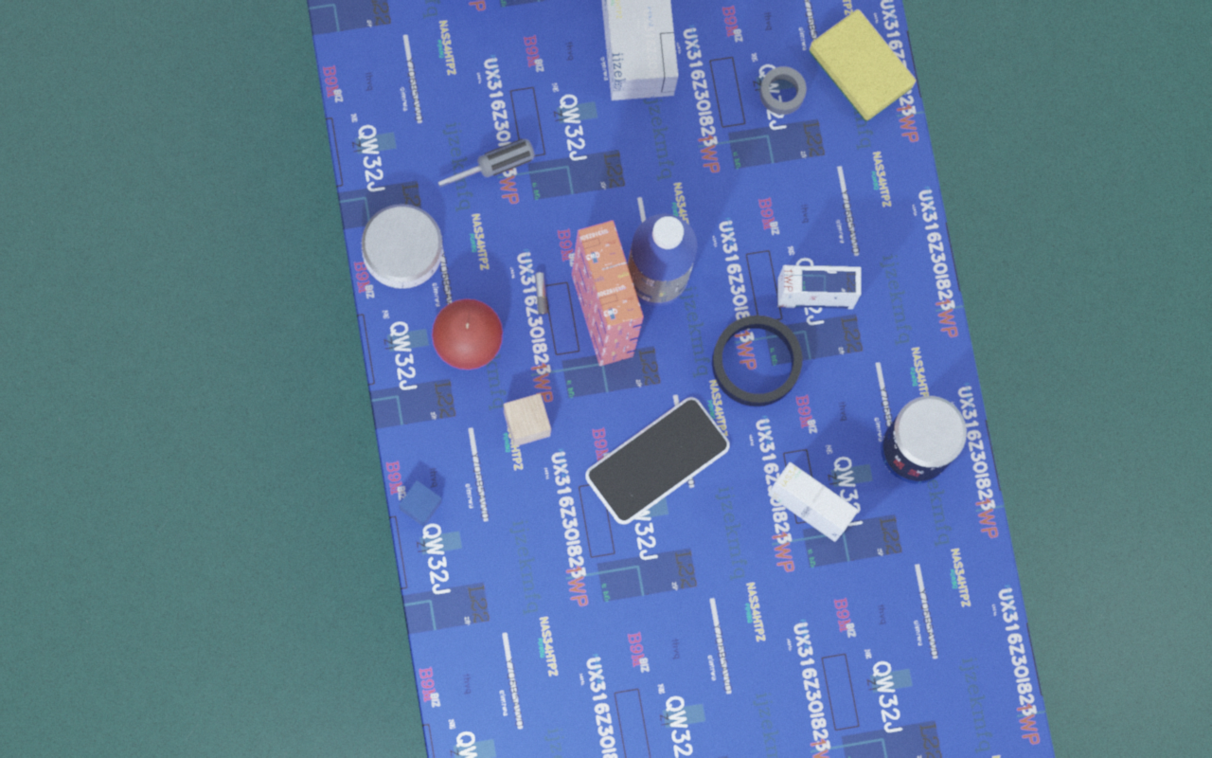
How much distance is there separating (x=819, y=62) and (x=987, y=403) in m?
0.987

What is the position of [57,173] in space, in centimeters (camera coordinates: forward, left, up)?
(401.8, 76.1, 28.4)

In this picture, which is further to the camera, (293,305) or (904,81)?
(293,305)

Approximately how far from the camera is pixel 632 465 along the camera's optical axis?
3.048 meters

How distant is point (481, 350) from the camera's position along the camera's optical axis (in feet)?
9.888

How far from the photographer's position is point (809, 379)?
10.118 ft

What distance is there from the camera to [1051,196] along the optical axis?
407.7 centimetres

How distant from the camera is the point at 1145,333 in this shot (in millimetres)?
4043

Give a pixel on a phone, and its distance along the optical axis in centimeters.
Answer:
(657, 460), 305.0 centimeters

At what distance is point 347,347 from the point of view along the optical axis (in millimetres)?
3987

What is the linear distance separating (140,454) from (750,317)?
3.893 ft

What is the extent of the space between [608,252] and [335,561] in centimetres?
114.4

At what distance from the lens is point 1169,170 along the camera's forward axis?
13.430 ft

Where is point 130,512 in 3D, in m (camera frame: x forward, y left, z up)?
(3.926, 0.645, -0.180)

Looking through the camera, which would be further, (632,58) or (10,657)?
(10,657)

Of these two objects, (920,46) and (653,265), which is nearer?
(653,265)

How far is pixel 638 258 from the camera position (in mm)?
2965

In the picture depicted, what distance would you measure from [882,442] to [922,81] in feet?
3.808
